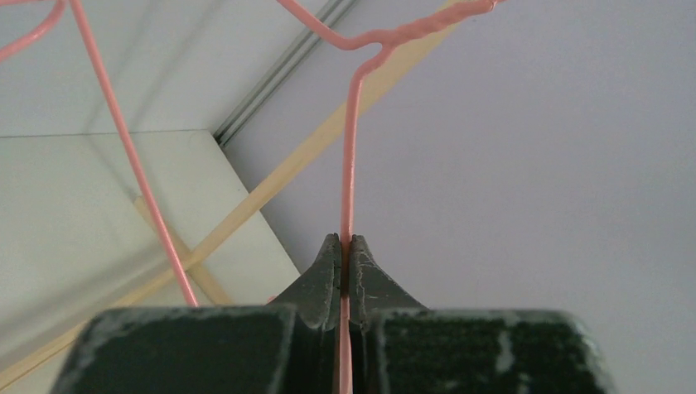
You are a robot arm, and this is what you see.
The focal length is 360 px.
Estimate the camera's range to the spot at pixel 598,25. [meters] 0.521 meters.
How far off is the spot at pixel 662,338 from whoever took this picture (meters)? 0.555 meters.
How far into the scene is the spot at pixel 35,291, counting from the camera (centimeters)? 43.1 centimeters.
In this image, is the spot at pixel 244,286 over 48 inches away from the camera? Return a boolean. False
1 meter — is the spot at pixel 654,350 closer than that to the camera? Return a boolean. True
